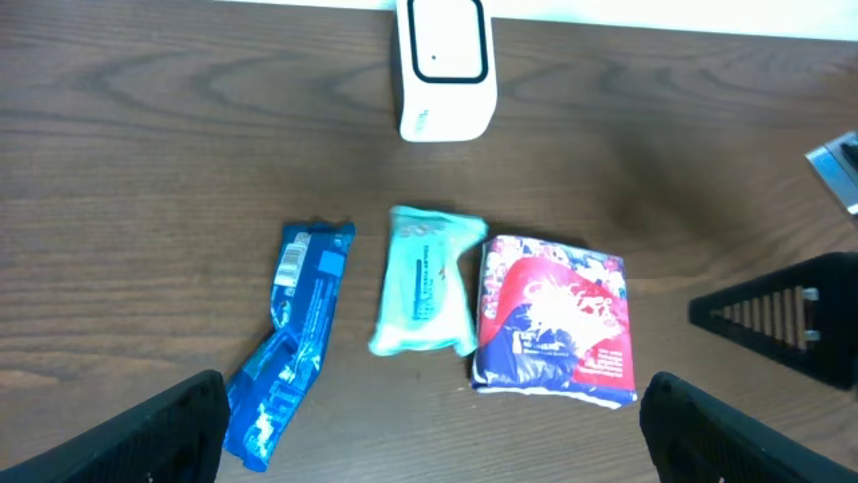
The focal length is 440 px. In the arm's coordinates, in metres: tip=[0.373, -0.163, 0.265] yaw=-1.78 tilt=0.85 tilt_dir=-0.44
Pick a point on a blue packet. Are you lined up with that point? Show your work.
Blue packet: pixel (270, 387)
Going straight down, the gripper lands at: (341, 405)
Offset right in the image ~ -0.053 m
Offset up in the image ~ 0.011 m
Image right, in the arm's axes = (cos(yaw), sin(yaw)) = (cos(-1.78), sin(-1.78)) = (-0.208, -0.978)
Image up, in the arm's axes = (-sin(yaw), cos(yaw)) = (0.978, -0.208)
Move = offset right * image right + offset up * image up = -0.053 * (-0.208, -0.978) + 0.011 * (0.978, -0.208) = (0.022, 0.050) m
Target = tip + move = (0.373, -0.163) + (0.022, 0.050) = (0.395, -0.113) m
Length of the move = sqrt(0.022**2 + 0.050**2) = 0.055 m
Lined up (within 0.02 m)? 0.055 >= 0.02, so no
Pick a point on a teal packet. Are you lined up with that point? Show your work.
Teal packet: pixel (424, 314)
Going straight down, the gripper lands at: (341, 405)
Offset right in the image ~ 0.056 m
Offset up in the image ~ 0.068 m
Image right, in the arm's axes = (cos(yaw), sin(yaw)) = (cos(-1.78), sin(-1.78)) = (-0.208, -0.978)
Image up, in the arm's axes = (-sin(yaw), cos(yaw)) = (0.978, -0.208)
Move = offset right * image right + offset up * image up = 0.056 * (-0.208, -0.978) + 0.068 * (0.978, -0.208) = (0.055, -0.069) m
Target = tip + move = (0.373, -0.163) + (0.055, -0.069) = (0.428, -0.232) m
Length of the move = sqrt(0.055**2 + (-0.069)**2) = 0.088 m
Lined up (within 0.02 m)? 0.088 >= 0.02, so no
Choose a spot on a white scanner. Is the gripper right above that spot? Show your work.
White scanner: pixel (445, 82)
Going straight down, the gripper lands at: (341, 405)
Offset right in the image ~ 0.064 m
Offset up in the image ~ 0.268 m
Image right, in the arm's axes = (cos(yaw), sin(yaw)) = (cos(-1.78), sin(-1.78)) = (-0.208, -0.978)
Image up, in the arm's axes = (-sin(yaw), cos(yaw)) = (0.978, -0.208)
Move = offset right * image right + offset up * image up = 0.064 * (-0.208, -0.978) + 0.268 * (0.978, -0.208) = (0.249, -0.118) m
Target = tip + move = (0.373, -0.163) + (0.249, -0.118) = (0.622, -0.281) m
Length of the move = sqrt(0.249**2 + (-0.118)**2) = 0.276 m
Lined up (within 0.02 m)? 0.276 >= 0.02, so no
